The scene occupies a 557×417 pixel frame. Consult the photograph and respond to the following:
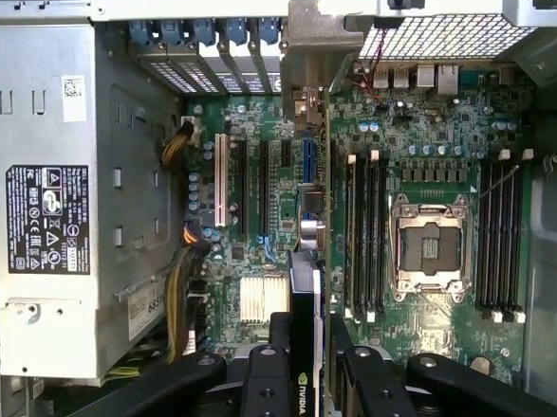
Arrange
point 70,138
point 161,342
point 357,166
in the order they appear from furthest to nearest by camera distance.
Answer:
point 357,166, point 161,342, point 70,138

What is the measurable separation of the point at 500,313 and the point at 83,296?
338 millimetres

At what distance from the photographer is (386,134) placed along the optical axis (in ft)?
1.136

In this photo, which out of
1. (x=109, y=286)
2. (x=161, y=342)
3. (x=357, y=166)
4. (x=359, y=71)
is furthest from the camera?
(x=357, y=166)

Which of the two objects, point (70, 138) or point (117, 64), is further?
point (117, 64)

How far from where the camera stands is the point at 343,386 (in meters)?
0.113

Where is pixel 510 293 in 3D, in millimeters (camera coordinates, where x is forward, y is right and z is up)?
(346, 217, -79)

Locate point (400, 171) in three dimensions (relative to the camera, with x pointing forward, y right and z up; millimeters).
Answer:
(347, 114, 35)

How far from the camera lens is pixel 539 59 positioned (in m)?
0.269

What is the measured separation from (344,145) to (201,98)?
0.142 meters

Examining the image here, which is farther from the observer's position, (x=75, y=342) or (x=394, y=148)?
(x=394, y=148)

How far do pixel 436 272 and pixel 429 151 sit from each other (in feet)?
0.372

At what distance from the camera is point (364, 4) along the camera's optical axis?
0.642 feet

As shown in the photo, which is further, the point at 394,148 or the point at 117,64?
the point at 394,148

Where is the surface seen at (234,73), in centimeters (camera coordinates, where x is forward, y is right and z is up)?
(28.9, -3.4, 10.4)

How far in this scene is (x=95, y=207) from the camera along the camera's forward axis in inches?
8.56

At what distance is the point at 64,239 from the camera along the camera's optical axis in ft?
0.717

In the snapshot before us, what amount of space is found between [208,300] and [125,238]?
0.135m

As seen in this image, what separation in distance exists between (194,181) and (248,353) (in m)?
0.254

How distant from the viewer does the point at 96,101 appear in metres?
0.214

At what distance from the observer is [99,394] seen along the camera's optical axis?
11.84 inches

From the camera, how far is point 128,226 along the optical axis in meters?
0.257

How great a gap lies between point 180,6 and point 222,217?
7.26 inches
